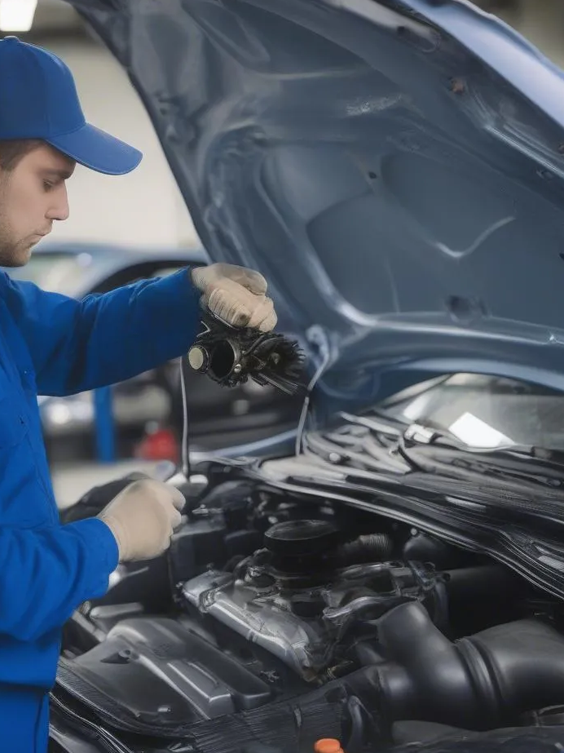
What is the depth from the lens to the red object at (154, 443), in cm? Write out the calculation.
Edges: (135, 451), (179, 451)
Real span across the view ≈ 27.4 cm
Span in pixels = 179 - 135 = 44 px
Focal length ≈ 910 px
Distance from the camera = focal length * real span / span in pixels = 910 * 27.4 / 44 = 566.7 cm
